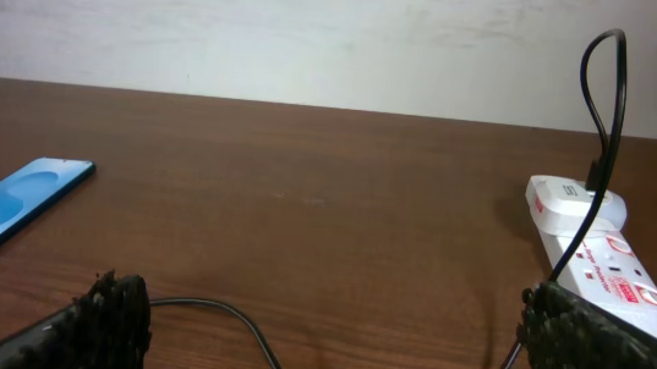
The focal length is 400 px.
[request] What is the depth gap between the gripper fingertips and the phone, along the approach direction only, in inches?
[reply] approx. 10 inches
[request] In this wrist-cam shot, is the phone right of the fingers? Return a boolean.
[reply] false
